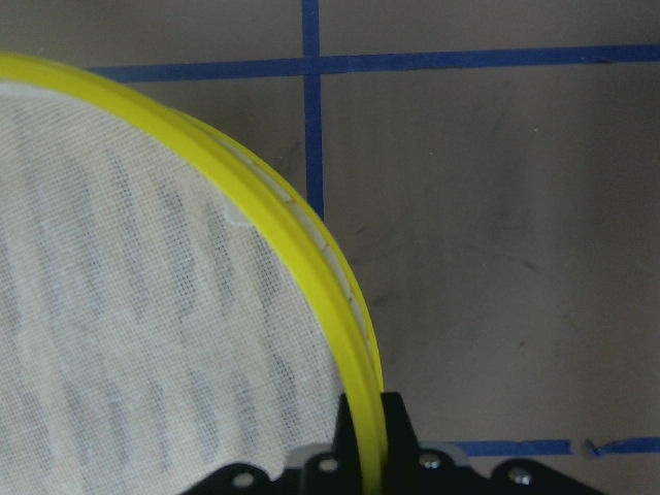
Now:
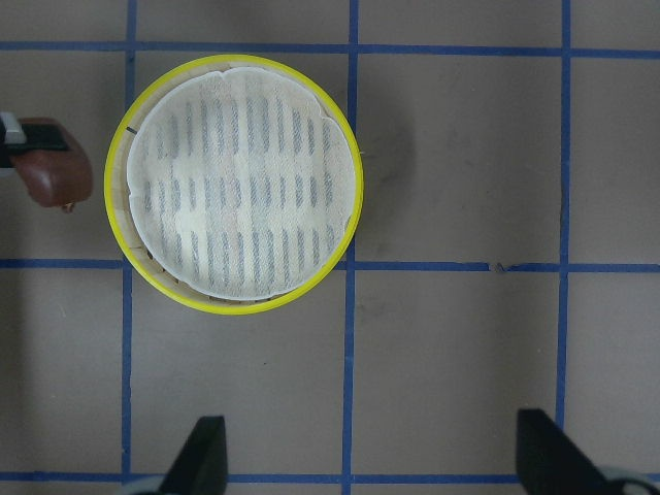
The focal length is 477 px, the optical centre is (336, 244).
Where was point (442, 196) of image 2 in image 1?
[484, 326]
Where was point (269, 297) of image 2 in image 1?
out of view
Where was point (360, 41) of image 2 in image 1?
[324, 52]
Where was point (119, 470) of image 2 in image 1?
out of view
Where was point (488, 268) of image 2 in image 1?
[568, 450]
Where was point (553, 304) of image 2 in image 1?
out of view
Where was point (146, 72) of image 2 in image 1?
out of view
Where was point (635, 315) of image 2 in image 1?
out of view
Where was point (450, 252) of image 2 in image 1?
[499, 423]
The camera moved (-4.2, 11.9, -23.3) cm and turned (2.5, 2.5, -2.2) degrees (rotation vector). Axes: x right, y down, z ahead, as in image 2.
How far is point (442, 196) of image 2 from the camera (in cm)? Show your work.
In image 1: (484, 326)
Lens distortion: small
Without the rotation = (484, 326) rotated by (-2.5, -2.5, 2.2) degrees = (459, 352)
Shift in y = 352 - 196 = 156 px
Pixels from centre = 352 - 244 = 108 px
Depth = (focal length * move down - pixels from centre * move ahead) / shift = (477 * 11.9 - 108 * (-23.3)) / 156 = (5676.3 - (-2516.4)) / 156 = 8192.7 / 156 = 52.5 cm
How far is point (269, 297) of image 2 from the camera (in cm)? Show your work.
In image 1: out of view, so can't triangulate
Estimated depth ≈ 43.6 cm
